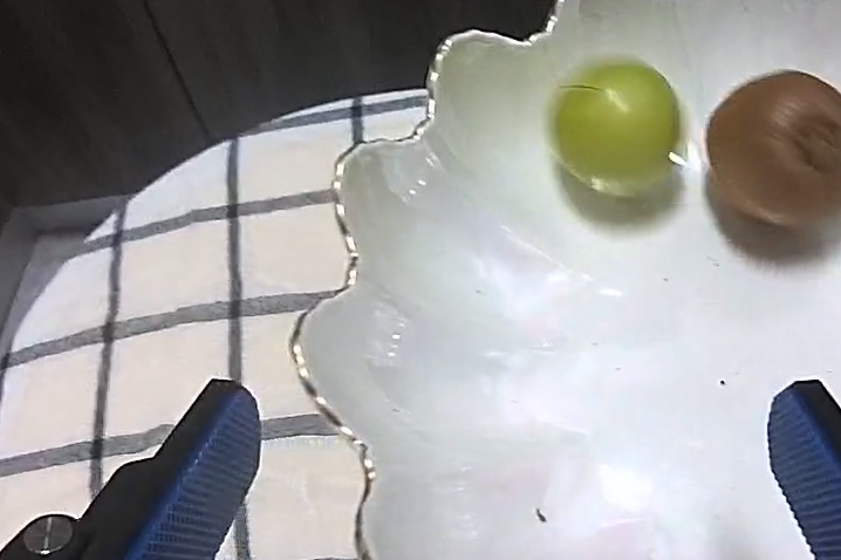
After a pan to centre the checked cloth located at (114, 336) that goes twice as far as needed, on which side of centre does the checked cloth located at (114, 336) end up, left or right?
right
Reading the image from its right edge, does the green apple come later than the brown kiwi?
yes
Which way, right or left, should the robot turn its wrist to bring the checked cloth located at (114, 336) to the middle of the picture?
left
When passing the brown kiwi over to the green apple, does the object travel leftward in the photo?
yes
